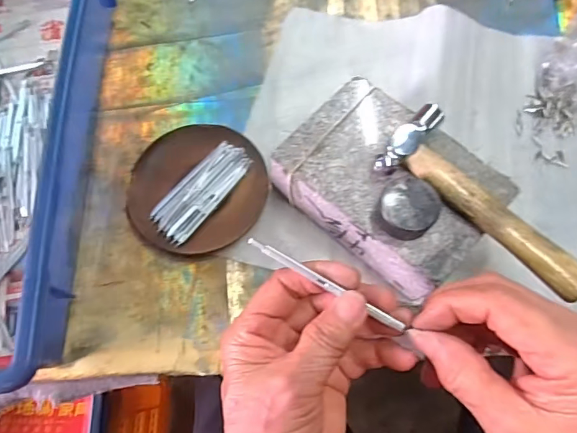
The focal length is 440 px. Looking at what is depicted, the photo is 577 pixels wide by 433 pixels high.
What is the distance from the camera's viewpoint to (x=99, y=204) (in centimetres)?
37.6

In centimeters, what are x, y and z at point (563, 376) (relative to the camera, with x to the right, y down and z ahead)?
(10.8, 6.3, 17.8)

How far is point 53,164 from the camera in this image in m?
0.31

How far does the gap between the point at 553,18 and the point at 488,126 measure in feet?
0.48

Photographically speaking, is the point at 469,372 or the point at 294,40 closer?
the point at 469,372

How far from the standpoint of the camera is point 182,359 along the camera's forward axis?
0.33 meters

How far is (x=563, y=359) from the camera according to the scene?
178mm

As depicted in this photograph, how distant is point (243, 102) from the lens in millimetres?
402

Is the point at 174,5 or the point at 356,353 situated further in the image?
the point at 174,5

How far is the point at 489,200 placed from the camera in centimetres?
29.0

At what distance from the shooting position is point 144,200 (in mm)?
360

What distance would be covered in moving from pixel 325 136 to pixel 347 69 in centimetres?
12.3

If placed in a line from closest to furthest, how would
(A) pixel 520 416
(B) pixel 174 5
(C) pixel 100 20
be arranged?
(A) pixel 520 416 → (C) pixel 100 20 → (B) pixel 174 5

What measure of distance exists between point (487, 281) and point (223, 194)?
8.57 inches

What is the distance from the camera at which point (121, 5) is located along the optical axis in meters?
0.45

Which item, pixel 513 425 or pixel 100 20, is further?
pixel 100 20

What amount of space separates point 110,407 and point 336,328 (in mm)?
481

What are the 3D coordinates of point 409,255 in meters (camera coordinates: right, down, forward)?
(0.080, 0.026, 0.295)

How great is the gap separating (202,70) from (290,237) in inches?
7.37

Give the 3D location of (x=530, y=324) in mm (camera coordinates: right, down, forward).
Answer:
(100, 45, 186)

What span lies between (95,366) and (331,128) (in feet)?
0.83

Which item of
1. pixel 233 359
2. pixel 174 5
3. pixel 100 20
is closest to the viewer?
pixel 233 359

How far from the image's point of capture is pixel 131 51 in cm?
43.1
